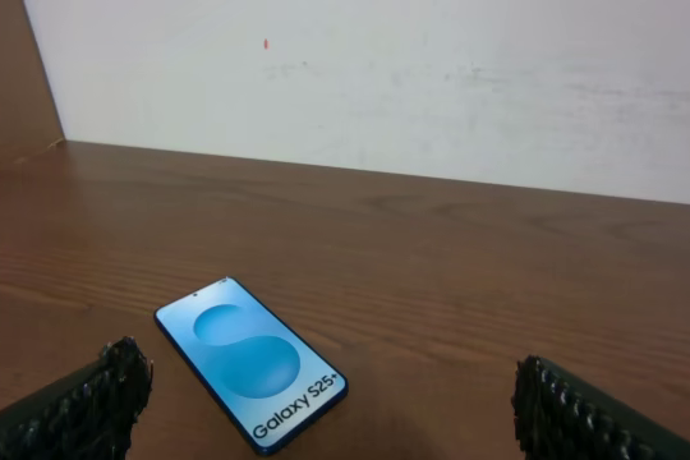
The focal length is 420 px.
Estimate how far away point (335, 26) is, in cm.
51.8
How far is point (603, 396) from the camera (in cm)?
7.4
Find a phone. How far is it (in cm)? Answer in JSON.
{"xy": [272, 383], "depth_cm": 27.8}
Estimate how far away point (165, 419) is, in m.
0.257
